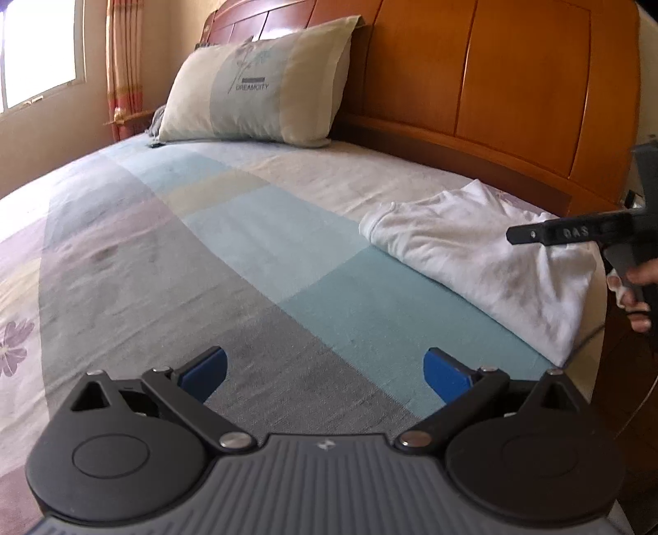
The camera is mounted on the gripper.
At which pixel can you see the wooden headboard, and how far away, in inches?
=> (494, 82), 17.4 inches
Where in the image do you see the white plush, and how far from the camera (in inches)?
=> This photo doesn't show any white plush.
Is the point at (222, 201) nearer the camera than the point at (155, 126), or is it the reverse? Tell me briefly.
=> Should be the point at (222, 201).
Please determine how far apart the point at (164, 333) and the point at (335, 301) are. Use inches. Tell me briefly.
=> It's about 6.4 inches.
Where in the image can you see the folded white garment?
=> (485, 255)
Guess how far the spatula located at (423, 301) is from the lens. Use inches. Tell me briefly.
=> I don't see any spatula in this image.
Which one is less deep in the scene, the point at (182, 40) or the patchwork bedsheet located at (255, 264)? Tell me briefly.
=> Closer: the patchwork bedsheet located at (255, 264)
